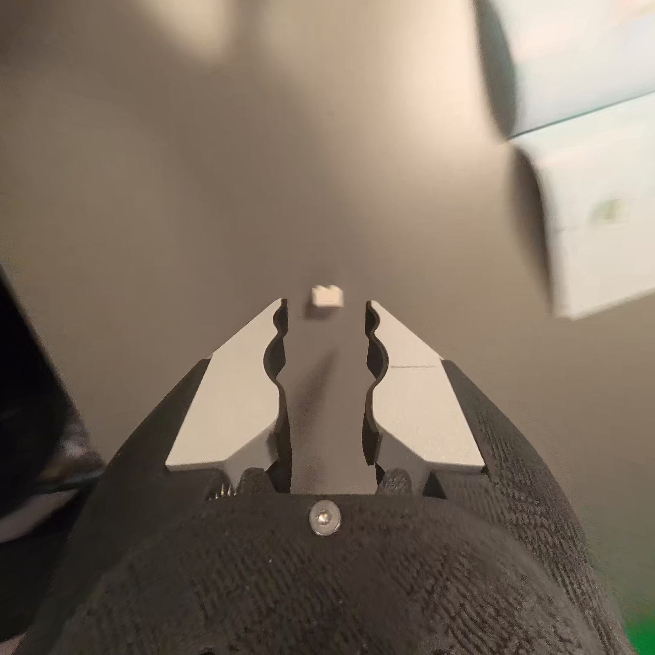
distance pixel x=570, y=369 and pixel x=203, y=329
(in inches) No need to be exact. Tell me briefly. The distance separating pixel x=570, y=369 and pixel x=203, y=329 is roughly 10 inches.
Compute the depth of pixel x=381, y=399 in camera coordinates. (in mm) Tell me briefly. The camera is separated from pixel x=381, y=399 by 79 millimeters.
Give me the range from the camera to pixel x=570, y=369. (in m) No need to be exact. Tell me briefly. The distance between the lens and pixel x=570, y=369 is 0.18 meters.
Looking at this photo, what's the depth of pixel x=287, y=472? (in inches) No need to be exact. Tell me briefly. Pixel x=287, y=472 lies at roughly 7 inches from the camera.
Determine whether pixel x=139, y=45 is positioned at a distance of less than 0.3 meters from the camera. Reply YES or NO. YES
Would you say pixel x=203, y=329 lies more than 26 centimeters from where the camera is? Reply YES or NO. NO
